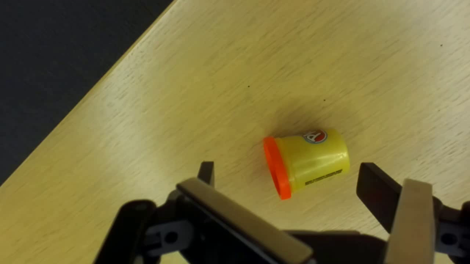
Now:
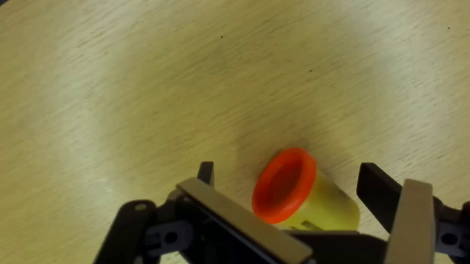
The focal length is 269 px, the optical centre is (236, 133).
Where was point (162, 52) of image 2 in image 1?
[205, 104]
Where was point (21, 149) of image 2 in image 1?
[116, 188]
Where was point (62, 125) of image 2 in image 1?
[141, 167]
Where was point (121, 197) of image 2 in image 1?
hidden
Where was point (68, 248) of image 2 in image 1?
hidden
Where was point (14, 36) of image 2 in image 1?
[100, 110]
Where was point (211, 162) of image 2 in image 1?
on the gripper
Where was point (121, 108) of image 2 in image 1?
[181, 149]
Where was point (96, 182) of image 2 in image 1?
hidden
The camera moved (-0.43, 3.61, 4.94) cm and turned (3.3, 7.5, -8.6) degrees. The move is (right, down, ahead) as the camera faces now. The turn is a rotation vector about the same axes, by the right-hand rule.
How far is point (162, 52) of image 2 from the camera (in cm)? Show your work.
Match in image 1: (205, 104)
Lens distortion: small
Corrected for the turn = (205, 104) rotated by (-3.3, -7.5, 8.6) degrees = (173, 112)
Disparity in y = 112 - 52 = 60 px
Pixels from centre = 112 - 133 = -21 px
Depth = (focal length · move down - pixels from centre · move ahead) / disparity = (269 · 3.61 - (-21) · 4.94) / 60 = (971.09 - (-103.74)) / 60 = 1074.83 / 60 = 17.9 cm
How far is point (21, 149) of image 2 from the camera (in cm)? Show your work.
Match in image 1: (116, 188)
Lens distortion: small
Corrected for the turn = (116, 188) rotated by (-3.3, -7.5, 8.6) degrees = (60, 186)
Disparity in x = 60 - 21 = 39 px
Pixels from centre = 60 - 236 = -176 px
Depth = (focal length · move right - pixels from centre · move ahead) / disparity = (269 · (-0.43) - (-176) · 4.94) / 39 = (-115.67 - (-869.44)) / 39 = 753.77 / 39 = 19.3 cm
